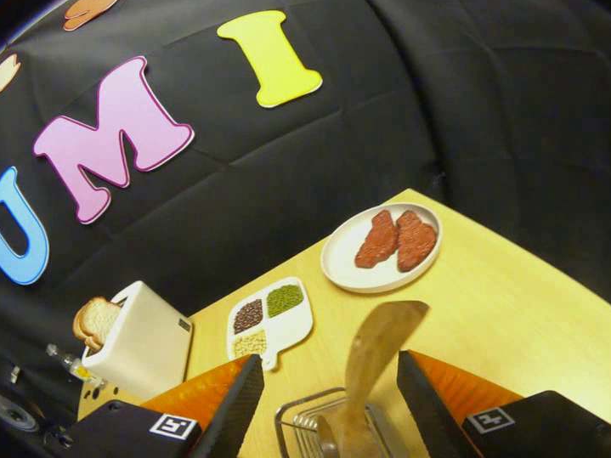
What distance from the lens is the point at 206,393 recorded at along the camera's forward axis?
9.0 centimetres

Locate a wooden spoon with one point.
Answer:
[376,358]

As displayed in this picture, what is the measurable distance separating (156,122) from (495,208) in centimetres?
94.5

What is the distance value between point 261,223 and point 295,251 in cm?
12.8

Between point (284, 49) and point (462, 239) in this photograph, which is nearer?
point (462, 239)

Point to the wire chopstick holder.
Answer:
[298, 446]

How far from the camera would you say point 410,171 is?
727 mm

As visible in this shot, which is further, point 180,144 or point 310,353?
point 180,144

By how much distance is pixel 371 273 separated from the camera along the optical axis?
1.261 feet

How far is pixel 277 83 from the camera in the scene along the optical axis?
1.811ft

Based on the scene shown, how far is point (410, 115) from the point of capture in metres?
0.664

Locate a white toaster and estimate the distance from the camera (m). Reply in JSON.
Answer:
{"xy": [142, 341], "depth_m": 0.363}

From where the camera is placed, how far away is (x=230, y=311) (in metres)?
0.501

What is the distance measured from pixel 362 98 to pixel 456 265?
53.2 cm

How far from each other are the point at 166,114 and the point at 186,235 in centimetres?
33.0

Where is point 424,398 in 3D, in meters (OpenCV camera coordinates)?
(0.047, 0.078, 0.082)

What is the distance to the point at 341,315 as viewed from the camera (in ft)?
1.162

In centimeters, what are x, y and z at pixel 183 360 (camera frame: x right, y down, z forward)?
(-23.8, 27.7, 42.0)

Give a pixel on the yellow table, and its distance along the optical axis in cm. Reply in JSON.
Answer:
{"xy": [527, 327], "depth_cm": 19.1}

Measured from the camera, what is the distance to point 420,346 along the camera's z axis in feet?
0.830

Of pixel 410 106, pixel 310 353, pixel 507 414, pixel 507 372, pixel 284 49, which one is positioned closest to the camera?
pixel 507 414
